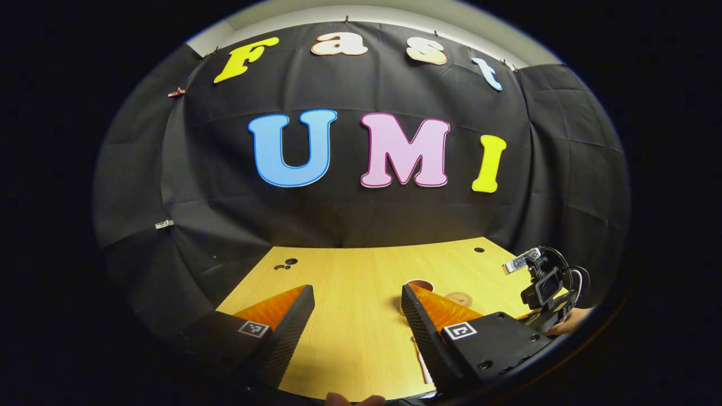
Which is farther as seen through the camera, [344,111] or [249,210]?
[249,210]

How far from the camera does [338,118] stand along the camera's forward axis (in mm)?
572

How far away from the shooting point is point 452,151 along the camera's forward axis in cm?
63.0

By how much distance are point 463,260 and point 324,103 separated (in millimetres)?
883

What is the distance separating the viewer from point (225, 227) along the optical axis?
65.3 cm

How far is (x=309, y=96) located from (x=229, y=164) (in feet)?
1.454

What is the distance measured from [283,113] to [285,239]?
1.980 feet

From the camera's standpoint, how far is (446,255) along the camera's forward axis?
2.274ft

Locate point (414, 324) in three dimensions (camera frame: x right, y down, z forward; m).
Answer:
(0.038, 0.093, 0.099)

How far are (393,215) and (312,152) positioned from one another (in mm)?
422

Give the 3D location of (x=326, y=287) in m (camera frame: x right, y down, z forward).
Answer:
(-0.105, 0.281, 0.507)

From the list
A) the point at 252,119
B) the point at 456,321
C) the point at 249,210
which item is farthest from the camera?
the point at 249,210

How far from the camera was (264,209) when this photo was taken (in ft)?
2.220

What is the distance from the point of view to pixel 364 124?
1.908 feet

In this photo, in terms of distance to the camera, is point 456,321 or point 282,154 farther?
point 282,154

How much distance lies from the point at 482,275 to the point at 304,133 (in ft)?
2.873

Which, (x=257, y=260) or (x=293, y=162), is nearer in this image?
(x=293, y=162)

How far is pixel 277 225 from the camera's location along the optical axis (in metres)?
0.715

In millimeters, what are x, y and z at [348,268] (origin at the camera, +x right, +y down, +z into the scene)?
(-43, 249, 626)

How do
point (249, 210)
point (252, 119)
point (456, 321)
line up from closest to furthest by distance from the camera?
point (456, 321) → point (252, 119) → point (249, 210)

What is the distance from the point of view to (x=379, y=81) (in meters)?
0.527

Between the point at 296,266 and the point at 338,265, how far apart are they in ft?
0.522

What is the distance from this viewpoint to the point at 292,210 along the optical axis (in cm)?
69.6
